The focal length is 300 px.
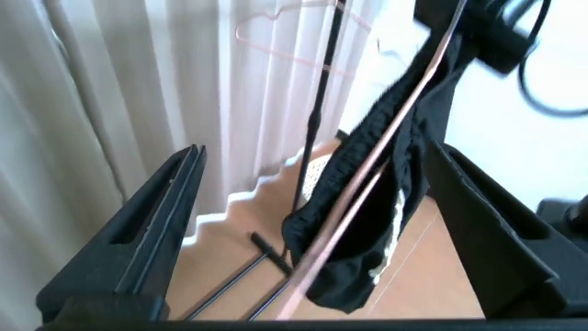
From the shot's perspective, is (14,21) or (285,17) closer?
(14,21)

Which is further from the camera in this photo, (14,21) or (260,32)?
(260,32)

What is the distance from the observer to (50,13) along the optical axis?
54.9 centimetres

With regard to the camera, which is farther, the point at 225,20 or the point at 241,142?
the point at 241,142

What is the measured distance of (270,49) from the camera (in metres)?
0.99

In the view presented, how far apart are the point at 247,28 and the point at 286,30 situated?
154mm

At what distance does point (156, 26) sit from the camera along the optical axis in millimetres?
708

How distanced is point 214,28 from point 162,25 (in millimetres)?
146

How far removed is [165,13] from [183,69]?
16.6 centimetres

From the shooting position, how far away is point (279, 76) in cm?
111.2

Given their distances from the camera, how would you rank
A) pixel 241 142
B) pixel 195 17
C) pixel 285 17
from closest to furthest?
pixel 195 17
pixel 285 17
pixel 241 142

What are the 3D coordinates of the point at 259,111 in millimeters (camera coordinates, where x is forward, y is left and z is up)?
(1157, 122, 211)

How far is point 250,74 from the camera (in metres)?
1.01

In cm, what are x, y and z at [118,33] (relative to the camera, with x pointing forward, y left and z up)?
(67.1, 39.0, 30.1)

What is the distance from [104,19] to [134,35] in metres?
0.09

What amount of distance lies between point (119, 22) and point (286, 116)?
0.75m

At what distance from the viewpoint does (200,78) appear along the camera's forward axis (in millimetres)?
887

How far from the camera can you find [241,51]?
3.028 ft

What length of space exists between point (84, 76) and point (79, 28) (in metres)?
0.11

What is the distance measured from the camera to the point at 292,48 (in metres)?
1.06

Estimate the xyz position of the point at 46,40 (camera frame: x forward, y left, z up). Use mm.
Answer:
(591, 488, 250)

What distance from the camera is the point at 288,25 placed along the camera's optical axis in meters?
0.98

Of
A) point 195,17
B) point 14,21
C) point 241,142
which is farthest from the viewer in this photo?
point 241,142
